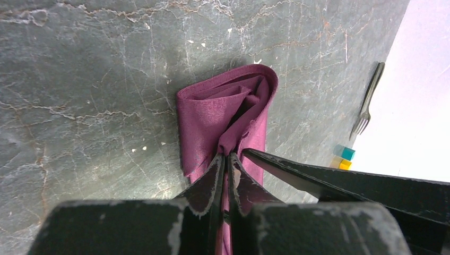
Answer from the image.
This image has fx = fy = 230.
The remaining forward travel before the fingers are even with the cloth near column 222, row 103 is 1.3 inches.
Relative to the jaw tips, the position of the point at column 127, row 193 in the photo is lower.
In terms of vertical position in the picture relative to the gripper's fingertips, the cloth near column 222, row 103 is further up.
